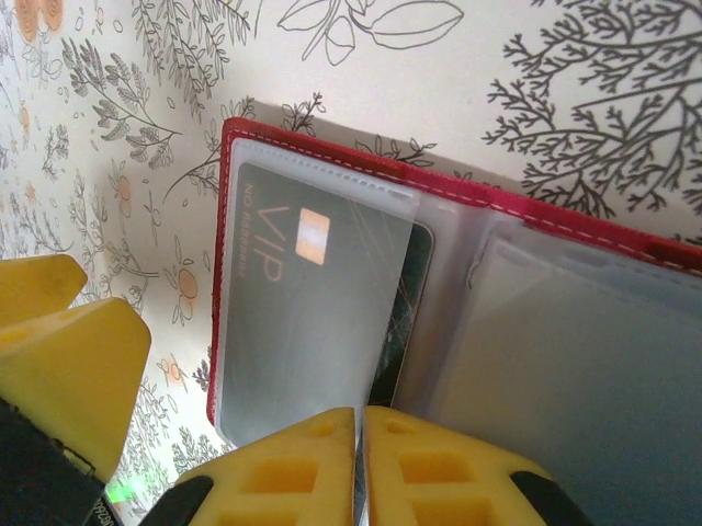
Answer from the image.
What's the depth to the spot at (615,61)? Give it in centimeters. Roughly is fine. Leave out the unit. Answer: 6
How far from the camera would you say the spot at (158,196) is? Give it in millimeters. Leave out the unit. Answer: 160
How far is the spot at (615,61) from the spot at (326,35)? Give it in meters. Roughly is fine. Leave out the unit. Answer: 0.06
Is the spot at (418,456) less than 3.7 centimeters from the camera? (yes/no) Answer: No.
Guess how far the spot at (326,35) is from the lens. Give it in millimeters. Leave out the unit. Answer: 96
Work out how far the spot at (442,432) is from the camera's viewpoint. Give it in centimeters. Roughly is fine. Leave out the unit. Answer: 8
